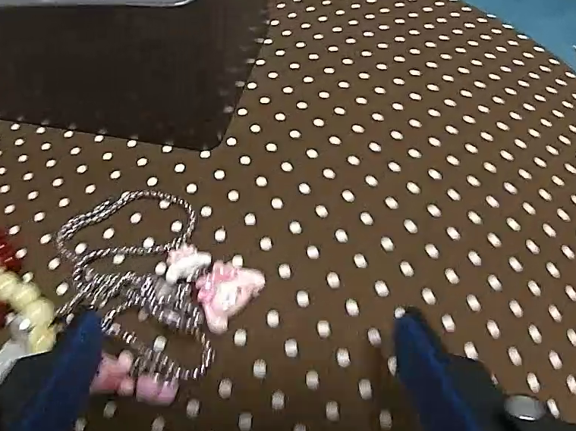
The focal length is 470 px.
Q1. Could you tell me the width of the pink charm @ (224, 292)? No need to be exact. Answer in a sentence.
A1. The pink charm @ (224, 292) is roughly 2 centimetres across.

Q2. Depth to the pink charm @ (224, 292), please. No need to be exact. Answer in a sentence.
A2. The distance between the lens and the pink charm @ (224, 292) is 15 centimetres.

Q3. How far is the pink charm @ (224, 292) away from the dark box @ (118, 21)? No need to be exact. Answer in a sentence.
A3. A string stretched from the pink charm @ (224, 292) to the dark box @ (118, 21) would measure 10 centimetres.

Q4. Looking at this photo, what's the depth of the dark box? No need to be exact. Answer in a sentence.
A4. Relative to the camera, the dark box sits at a depth of 14 centimetres.

